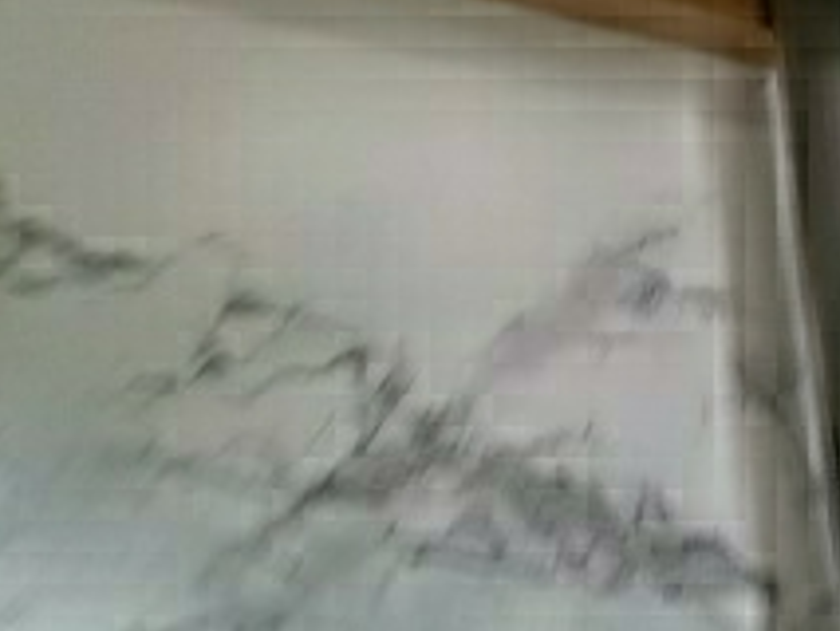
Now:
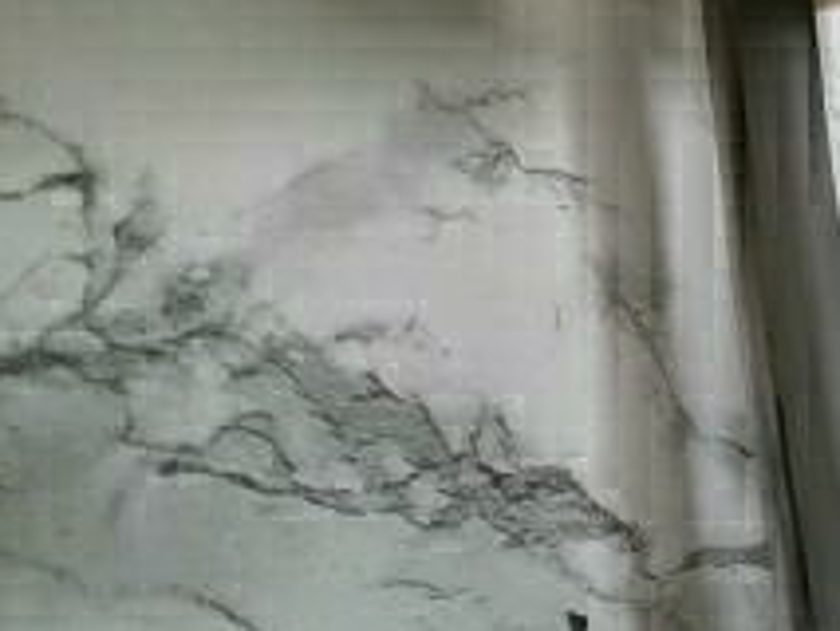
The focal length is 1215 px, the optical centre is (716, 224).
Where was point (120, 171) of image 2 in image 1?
[382, 343]
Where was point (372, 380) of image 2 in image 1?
[560, 476]
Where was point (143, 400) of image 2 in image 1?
[400, 509]
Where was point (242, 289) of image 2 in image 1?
[468, 415]
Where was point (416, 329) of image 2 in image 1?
[592, 432]
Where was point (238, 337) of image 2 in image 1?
[465, 451]
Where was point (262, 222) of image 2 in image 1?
[476, 368]
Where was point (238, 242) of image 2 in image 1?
[463, 382]
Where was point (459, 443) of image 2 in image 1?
[627, 519]
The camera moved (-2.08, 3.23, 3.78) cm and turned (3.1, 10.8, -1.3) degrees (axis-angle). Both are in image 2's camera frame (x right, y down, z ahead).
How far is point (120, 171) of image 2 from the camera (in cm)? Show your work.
Same point in image 1: (382, 343)
Lens distortion: small
Without the rotation = (382, 343) rotated by (-3.1, -10.8, 1.3) degrees = (112, 410)
Parallax in y = 410 - 171 = 239 px
Pixels from centre = 410 - 224 = 186 px
Depth = (focal length × move down - pixels from centre × move ahead) / parallax = (1215 × 3.23 - 186 × 3.78) / 239 = (3924.45 - 703.08) / 239 = 3221.37 / 239 = 13.5 cm
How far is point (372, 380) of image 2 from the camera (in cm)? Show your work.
Same point in image 1: (560, 476)
Lens distortion: small
Without the rotation = (560, 476) rotated by (-3.1, -10.8, 1.3) degrees = (308, 552)
Parallax in y = 552 - 380 = 172 px
Pixels from centre = 552 - 224 = 328 px
Depth = (focal length × move down - pixels from centre × move ahead) / parallax = (1215 × 3.23 - 328 × 3.78) / 172 = (3924.45 - 1239.84) / 172 = 2684.61 / 172 = 15.6 cm
